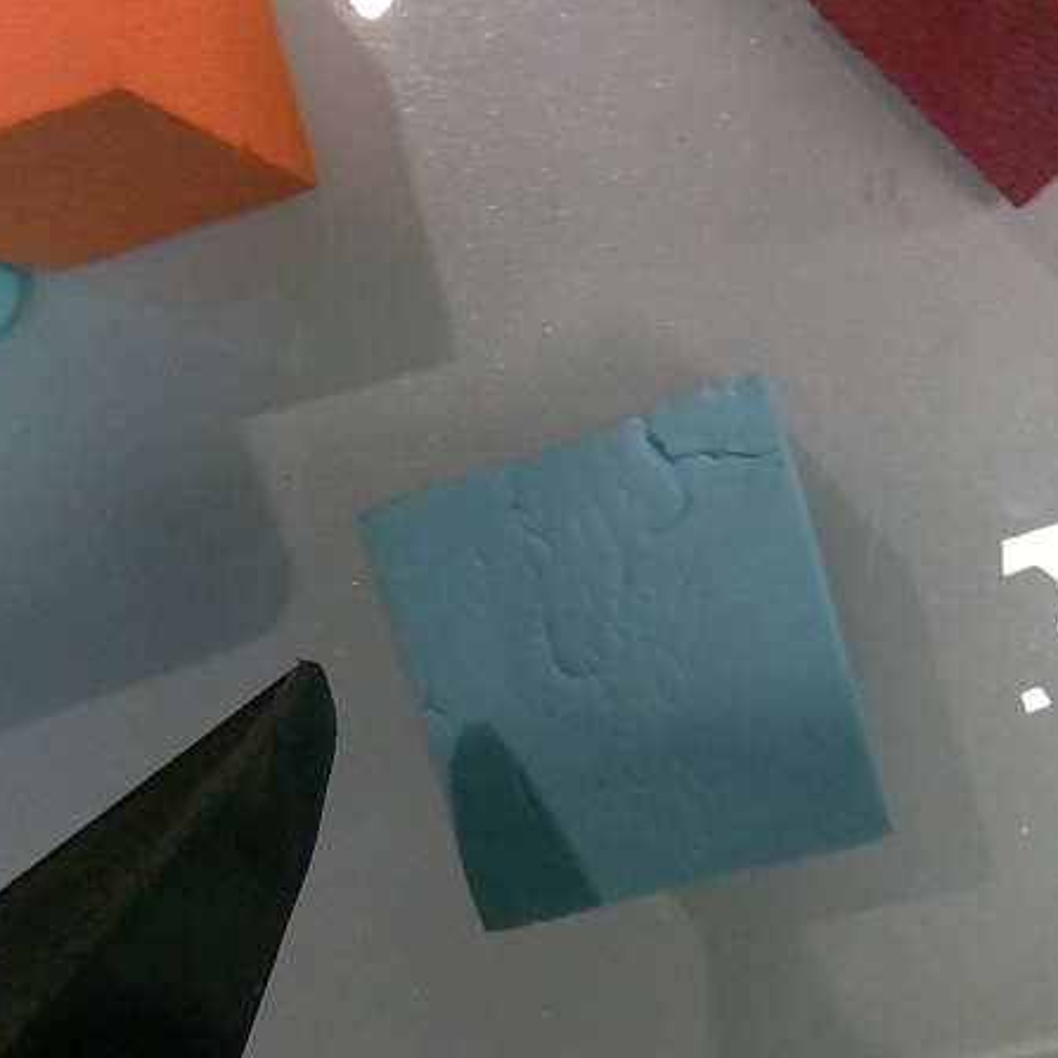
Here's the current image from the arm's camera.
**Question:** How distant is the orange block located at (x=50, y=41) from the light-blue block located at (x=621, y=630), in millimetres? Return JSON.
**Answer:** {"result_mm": 114}

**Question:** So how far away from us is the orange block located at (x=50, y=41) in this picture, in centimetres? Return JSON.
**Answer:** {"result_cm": 13.1}

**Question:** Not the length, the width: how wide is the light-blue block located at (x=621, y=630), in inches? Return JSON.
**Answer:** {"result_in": 2.2}

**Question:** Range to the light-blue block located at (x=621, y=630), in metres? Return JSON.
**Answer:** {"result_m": 0.123}

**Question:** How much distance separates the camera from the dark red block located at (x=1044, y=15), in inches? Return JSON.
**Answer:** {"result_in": 4.7}

